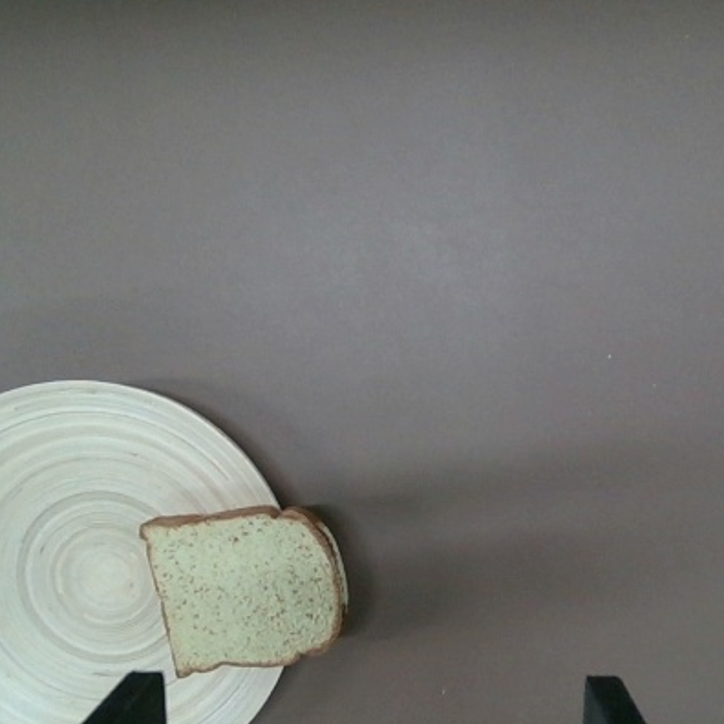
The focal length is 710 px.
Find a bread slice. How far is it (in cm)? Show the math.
Position in the image: (253, 591)
Edges: (238, 511), (255, 663)
Size in the image = sqrt((255 - 238)**2 + (663 - 511)**2) = 153 px
Real size ~ 10.8 cm
Depth = focal length * real size / size in the image = 710 * 10.8 / 153 = 50.1 cm
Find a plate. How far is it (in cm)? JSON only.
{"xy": [11, 585], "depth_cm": 52.4}
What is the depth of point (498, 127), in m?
0.495
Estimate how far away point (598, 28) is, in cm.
48.7
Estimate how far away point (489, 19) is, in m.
0.487
